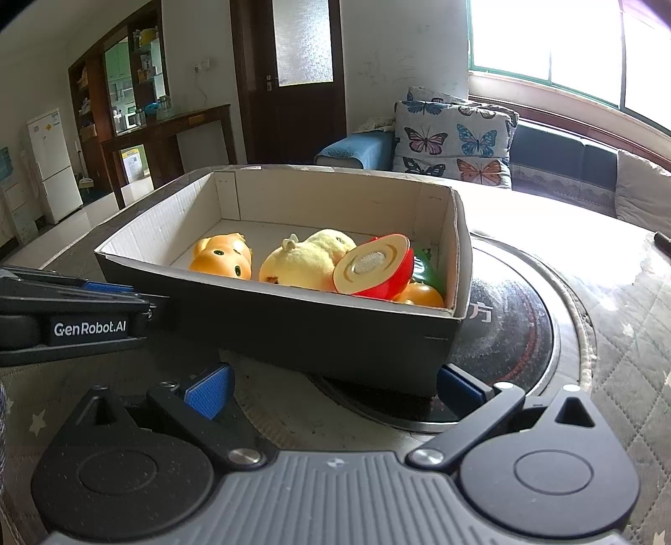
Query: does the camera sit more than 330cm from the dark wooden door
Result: no
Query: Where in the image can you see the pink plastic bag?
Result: can't see any pink plastic bag
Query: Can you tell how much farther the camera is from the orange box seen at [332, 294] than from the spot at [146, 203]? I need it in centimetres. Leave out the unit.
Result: orange box not visible
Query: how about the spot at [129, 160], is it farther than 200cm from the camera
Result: yes
